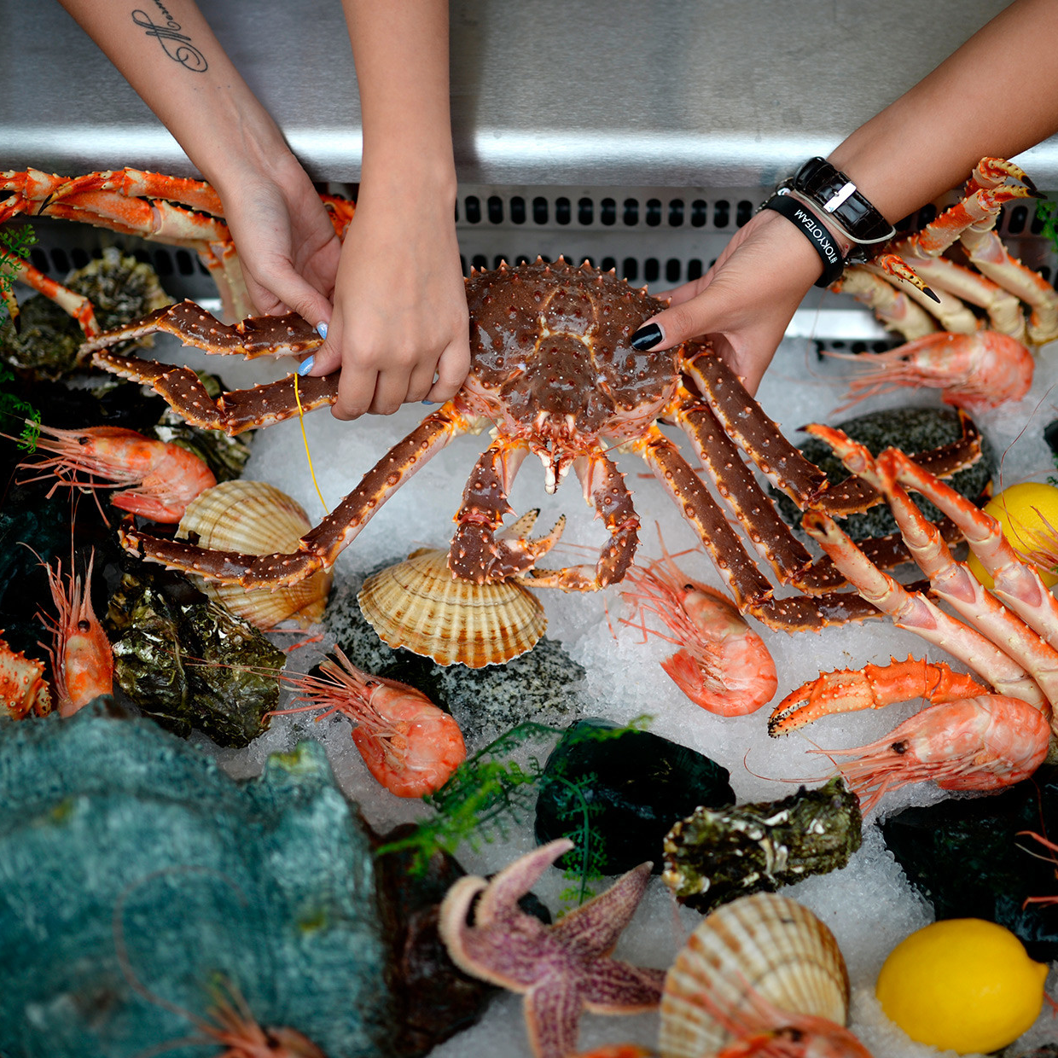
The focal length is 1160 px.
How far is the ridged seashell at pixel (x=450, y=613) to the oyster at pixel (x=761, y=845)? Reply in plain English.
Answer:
A string stretched from the ridged seashell at pixel (x=450, y=613) to the oyster at pixel (x=761, y=845) would measure 203 mm.
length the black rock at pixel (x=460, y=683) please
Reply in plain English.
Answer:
In real life, the black rock at pixel (x=460, y=683) is about 148 mm long.
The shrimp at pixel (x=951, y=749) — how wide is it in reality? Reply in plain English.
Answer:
From the image, the width of the shrimp at pixel (x=951, y=749) is estimated at 43 mm.
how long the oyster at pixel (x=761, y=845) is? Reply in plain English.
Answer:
In real life, the oyster at pixel (x=761, y=845) is about 97 mm long.
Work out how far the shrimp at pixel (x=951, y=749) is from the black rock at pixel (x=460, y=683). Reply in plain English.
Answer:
From the shrimp at pixel (x=951, y=749) to the black rock at pixel (x=460, y=683) it is 258 mm.
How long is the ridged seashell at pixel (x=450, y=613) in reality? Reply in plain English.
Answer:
Taking its longest dimension, the ridged seashell at pixel (x=450, y=613) measures about 103 mm.
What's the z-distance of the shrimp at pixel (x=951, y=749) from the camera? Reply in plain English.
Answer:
The shrimp at pixel (x=951, y=749) has a depth from the camera of 579 mm.
